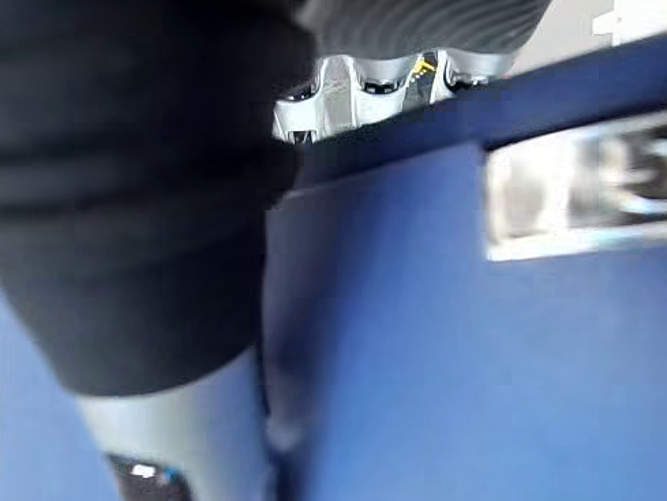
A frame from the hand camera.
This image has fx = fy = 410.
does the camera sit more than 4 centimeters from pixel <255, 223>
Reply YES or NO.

YES

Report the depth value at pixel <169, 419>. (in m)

About 0.072 meters

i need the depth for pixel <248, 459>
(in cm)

About 8.5 centimeters

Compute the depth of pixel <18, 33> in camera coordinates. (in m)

About 0.050 meters

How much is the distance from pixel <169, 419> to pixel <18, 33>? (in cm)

About 6.1 centimeters

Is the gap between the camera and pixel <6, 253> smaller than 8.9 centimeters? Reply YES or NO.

YES

